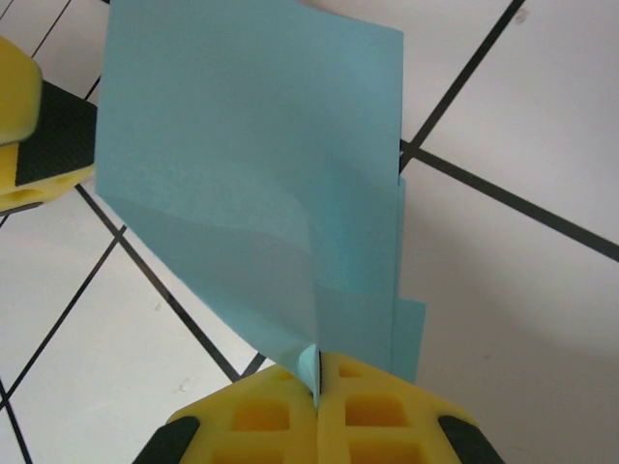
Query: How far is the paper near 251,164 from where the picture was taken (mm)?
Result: I'd say 150 mm.
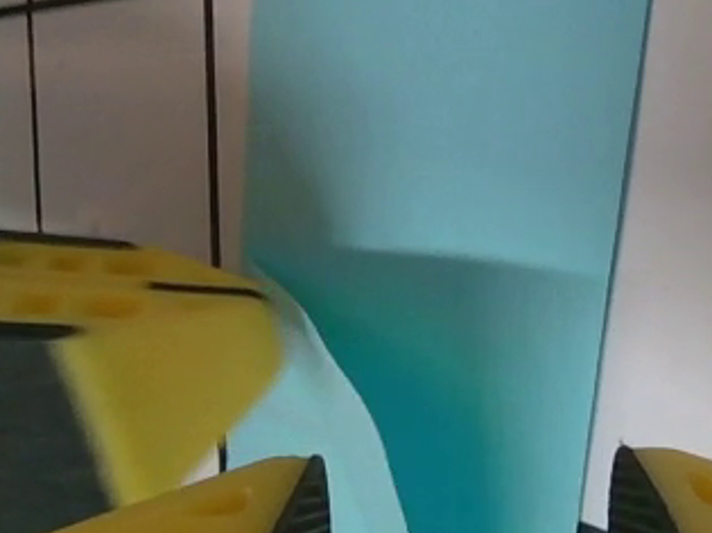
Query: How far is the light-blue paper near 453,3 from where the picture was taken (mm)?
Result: I'd say 152 mm.
